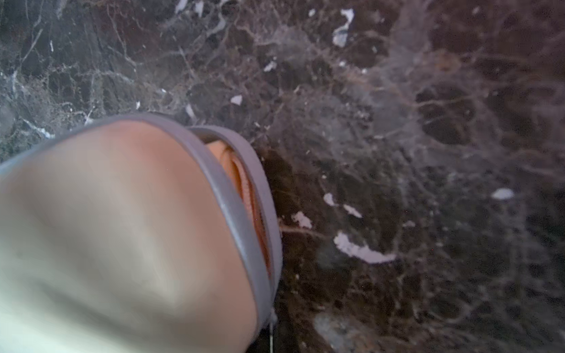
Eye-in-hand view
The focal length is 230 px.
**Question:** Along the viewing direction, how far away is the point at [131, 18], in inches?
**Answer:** 5.4 in.

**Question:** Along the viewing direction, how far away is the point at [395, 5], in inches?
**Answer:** 3.3 in.

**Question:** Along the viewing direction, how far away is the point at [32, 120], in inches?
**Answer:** 7.3 in.

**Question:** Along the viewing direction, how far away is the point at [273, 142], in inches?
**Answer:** 3.9 in.

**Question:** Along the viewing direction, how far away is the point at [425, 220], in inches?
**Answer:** 3.1 in.

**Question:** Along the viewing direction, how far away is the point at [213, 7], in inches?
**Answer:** 4.5 in.

